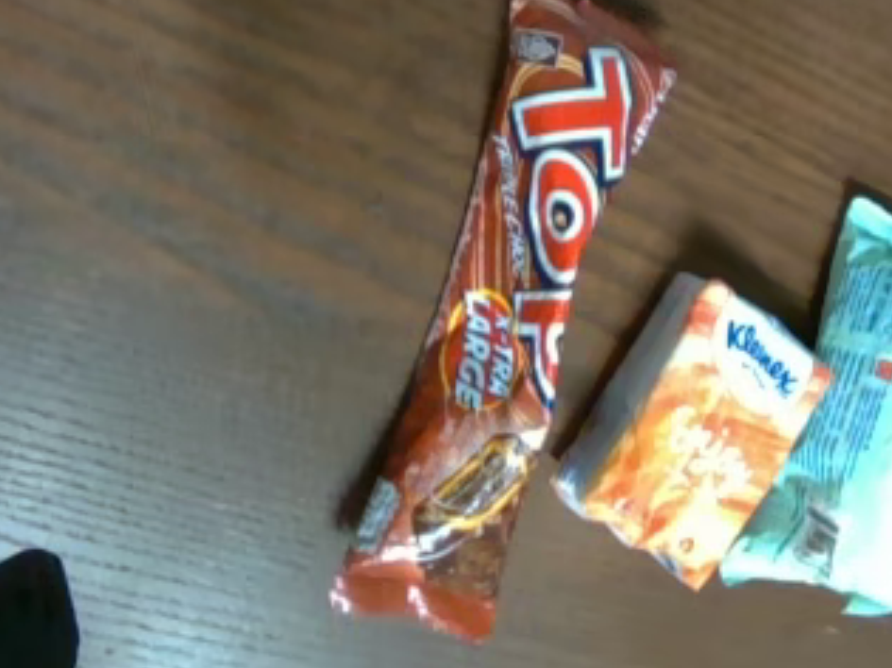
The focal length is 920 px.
The distance from the camera to the red snack packet located at <587, 83> is 0.227 metres.
The camera sees the orange packet located at <700, 414> at a depth of 0.245 metres.
The width across the orange packet located at <700, 414> works out to 0.051 metres.
Along its longest axis, the orange packet located at <700, 414> measures 0.072 metres.
